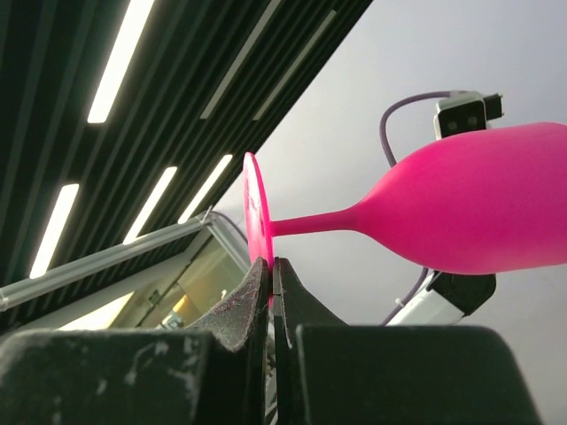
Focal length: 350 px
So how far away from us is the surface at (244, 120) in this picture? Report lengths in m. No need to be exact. 3.3
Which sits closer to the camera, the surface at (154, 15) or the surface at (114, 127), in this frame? surface at (154, 15)
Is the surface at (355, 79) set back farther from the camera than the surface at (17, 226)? no
